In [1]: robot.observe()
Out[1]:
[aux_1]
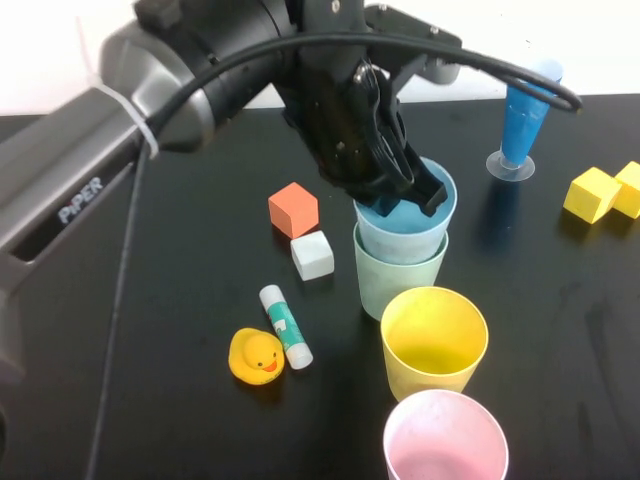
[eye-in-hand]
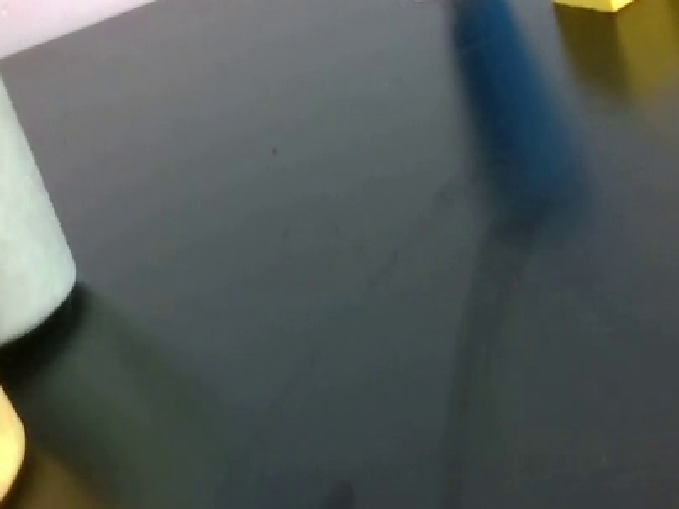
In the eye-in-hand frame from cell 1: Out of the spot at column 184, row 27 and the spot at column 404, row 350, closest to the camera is the spot at column 404, row 350.
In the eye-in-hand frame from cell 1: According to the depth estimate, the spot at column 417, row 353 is 0.23 m from the camera.
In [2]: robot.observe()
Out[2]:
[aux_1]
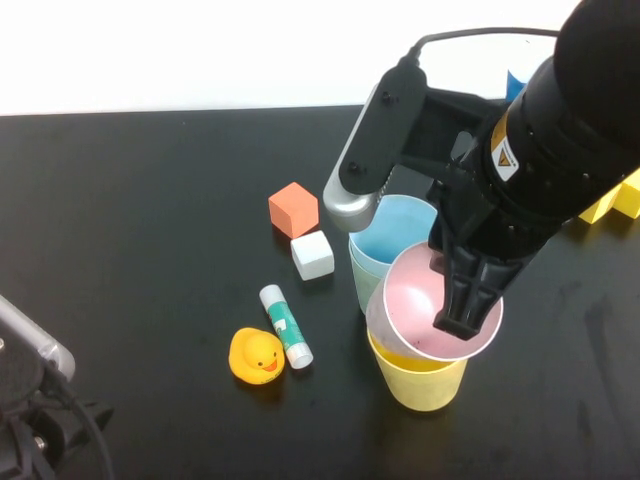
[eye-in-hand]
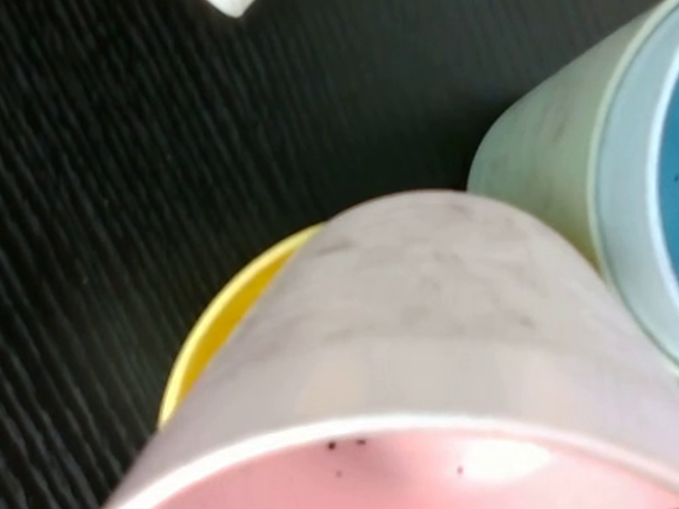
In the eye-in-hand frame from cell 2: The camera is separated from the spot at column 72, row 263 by 0.23 m.
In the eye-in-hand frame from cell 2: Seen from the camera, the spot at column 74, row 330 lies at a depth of 0.23 m.
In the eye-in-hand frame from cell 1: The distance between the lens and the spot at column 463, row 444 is 0.20 m.
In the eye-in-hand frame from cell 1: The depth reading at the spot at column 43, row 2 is 0.64 m.
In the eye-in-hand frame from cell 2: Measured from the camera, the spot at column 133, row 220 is 0.23 m away.
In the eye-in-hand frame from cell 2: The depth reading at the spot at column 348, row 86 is 0.24 m.
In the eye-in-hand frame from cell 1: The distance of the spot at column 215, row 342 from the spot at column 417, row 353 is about 0.06 m.
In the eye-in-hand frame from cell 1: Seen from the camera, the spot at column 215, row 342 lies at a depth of 0.26 m.
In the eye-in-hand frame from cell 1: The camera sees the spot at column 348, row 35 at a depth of 0.40 m.
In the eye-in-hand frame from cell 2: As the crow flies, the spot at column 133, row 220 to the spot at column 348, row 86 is 0.06 m.
